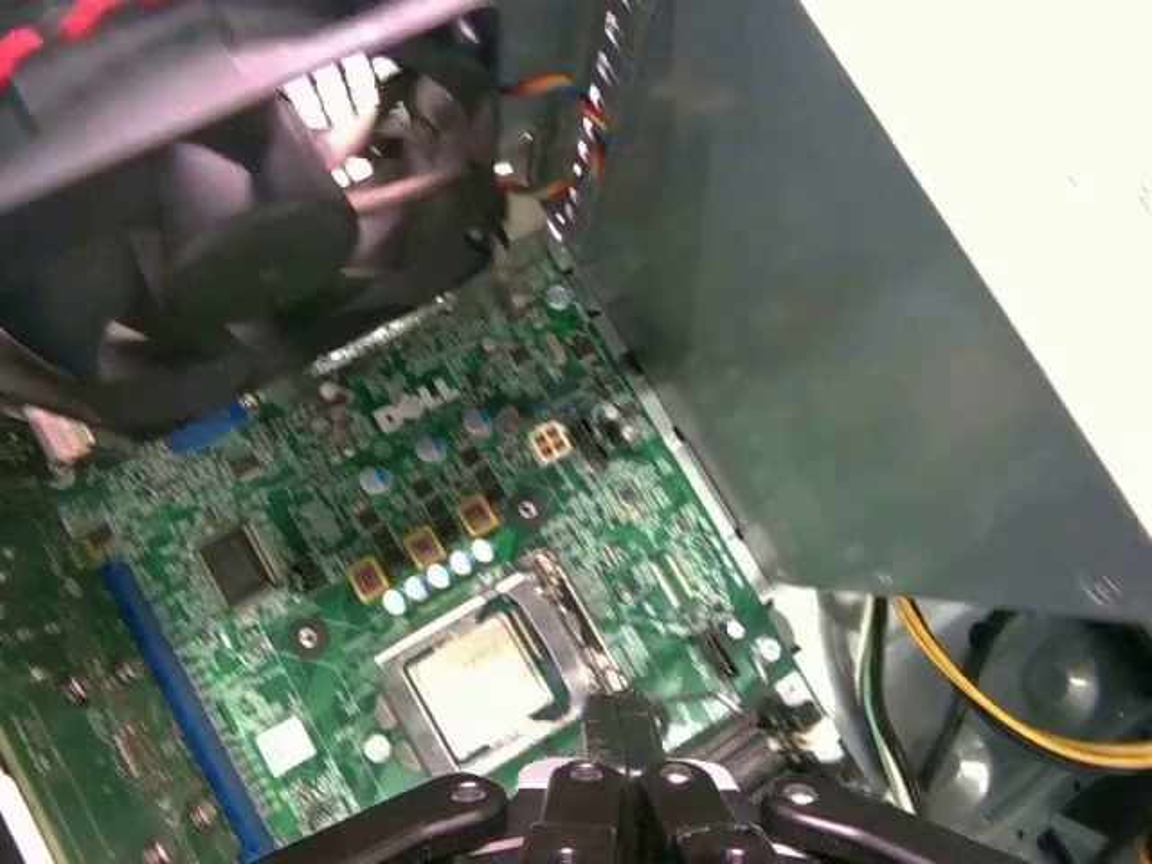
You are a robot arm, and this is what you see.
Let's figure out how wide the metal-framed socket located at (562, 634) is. 5.8 cm
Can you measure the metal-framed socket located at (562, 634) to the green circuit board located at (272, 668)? 8.6 cm
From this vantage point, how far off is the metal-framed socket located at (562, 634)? 21.7 cm
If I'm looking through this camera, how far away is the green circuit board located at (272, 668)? 20.9 cm
